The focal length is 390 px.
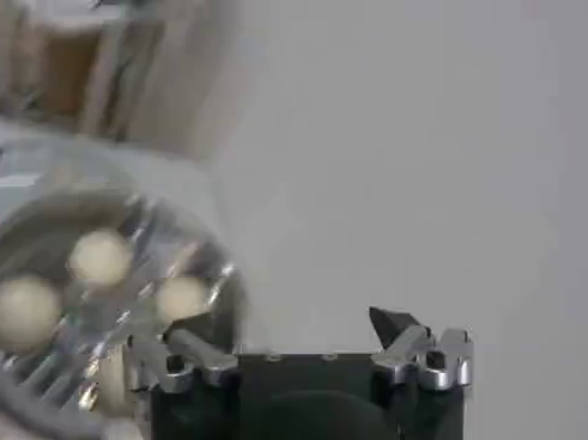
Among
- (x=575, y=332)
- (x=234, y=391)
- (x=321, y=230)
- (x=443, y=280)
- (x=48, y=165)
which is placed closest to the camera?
(x=234, y=391)

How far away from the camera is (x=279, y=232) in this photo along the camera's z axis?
29.37 inches

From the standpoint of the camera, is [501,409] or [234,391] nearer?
[234,391]

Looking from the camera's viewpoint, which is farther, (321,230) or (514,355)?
(321,230)

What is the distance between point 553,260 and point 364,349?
0.861ft

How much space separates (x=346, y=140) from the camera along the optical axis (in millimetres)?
628

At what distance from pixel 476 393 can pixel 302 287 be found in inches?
12.61

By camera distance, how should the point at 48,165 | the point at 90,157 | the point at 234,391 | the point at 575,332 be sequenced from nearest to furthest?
the point at 234,391, the point at 575,332, the point at 48,165, the point at 90,157

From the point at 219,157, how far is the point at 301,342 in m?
0.552

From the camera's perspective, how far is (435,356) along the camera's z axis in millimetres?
132

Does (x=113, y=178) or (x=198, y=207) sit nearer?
(x=113, y=178)

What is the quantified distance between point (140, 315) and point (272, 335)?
30.1 centimetres

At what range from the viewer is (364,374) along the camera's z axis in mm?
127

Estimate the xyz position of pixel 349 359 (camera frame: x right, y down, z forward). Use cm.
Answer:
(1.8, 4.7, 13.3)

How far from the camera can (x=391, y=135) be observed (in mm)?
556

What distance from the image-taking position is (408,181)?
520 mm

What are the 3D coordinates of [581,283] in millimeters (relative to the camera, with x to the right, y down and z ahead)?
(254, 57, 354)

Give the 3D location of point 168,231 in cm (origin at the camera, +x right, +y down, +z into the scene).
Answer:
(-18.2, 1.7, 55.6)

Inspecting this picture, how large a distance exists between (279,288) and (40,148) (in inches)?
22.59

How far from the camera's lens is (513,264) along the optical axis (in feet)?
1.318

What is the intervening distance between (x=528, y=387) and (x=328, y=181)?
391mm

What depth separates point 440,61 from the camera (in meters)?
0.509

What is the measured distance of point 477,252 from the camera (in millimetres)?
432
